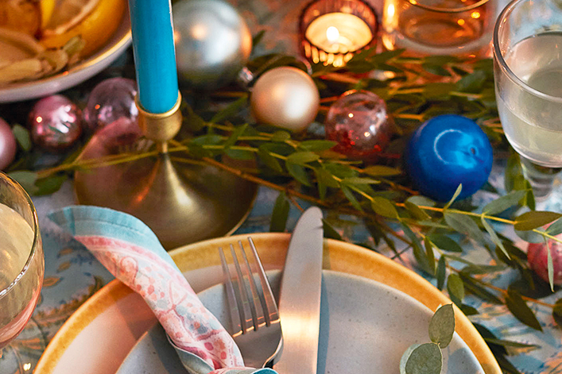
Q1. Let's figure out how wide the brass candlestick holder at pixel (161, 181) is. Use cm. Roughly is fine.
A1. Just about 11 cm.

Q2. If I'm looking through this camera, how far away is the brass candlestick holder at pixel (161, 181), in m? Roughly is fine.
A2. 0.70 m.

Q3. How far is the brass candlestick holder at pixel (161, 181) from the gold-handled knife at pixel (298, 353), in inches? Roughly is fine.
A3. 6 in

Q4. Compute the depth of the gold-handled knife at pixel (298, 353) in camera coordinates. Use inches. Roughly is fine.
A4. Roughly 24 in from the viewpoint.

